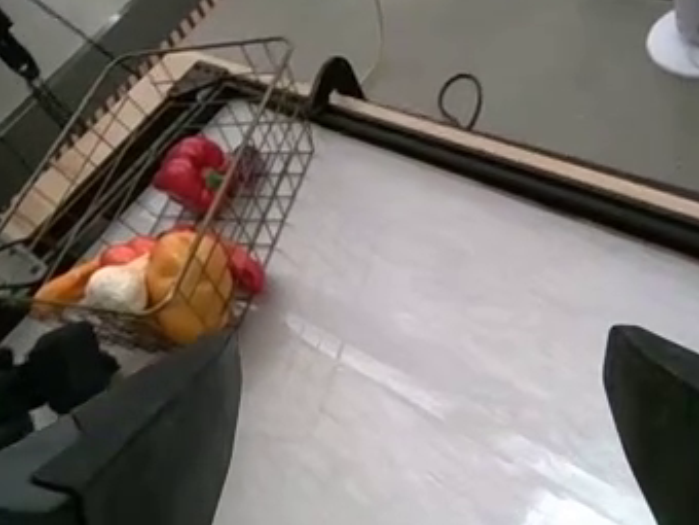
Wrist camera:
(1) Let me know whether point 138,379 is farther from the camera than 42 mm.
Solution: yes
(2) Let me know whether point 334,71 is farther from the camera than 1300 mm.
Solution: no
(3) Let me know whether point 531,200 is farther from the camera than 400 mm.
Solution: yes
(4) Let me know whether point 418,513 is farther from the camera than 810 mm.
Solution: no
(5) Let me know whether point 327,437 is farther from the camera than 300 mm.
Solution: yes
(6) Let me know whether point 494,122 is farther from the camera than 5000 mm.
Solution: no
